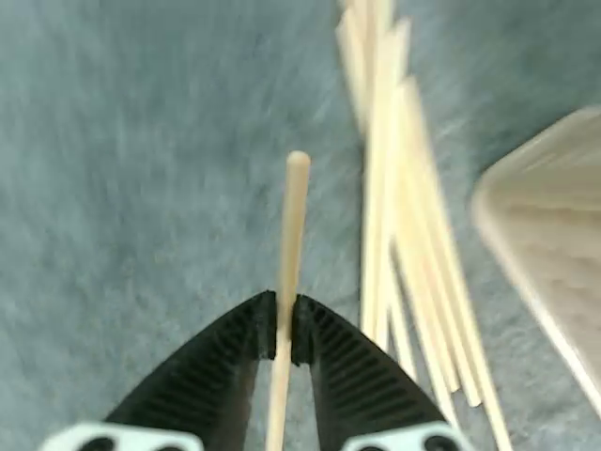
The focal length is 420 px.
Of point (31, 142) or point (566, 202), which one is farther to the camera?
point (31, 142)

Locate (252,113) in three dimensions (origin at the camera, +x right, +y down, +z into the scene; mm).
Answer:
(-26, -48, 180)

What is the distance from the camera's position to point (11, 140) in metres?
0.179

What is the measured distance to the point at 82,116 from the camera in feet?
0.587

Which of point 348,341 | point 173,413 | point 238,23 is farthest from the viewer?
point 238,23

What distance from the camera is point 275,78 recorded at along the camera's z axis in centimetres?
17.9

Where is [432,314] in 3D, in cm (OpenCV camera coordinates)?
(5.3, 3.9, 18.8)

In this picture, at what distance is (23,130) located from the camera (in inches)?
7.04

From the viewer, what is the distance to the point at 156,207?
18.3 centimetres

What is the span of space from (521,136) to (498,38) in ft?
0.140

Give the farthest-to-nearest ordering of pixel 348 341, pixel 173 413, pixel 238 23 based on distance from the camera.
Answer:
pixel 238 23, pixel 348 341, pixel 173 413

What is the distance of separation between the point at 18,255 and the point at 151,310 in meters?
0.062

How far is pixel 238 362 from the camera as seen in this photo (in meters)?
0.098

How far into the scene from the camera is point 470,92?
0.181 metres

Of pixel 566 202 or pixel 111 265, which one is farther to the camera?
pixel 111 265

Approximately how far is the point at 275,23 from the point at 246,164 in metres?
0.059

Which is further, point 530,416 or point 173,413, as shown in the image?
point 530,416

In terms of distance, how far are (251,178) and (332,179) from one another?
35 mm

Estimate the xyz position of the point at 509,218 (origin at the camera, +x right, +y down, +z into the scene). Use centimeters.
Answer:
(7.7, -0.3, 16.6)

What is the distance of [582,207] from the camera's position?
11.6 centimetres

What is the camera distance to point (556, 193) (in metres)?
0.130

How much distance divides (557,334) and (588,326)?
0.116 ft

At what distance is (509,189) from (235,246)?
0.375 feet
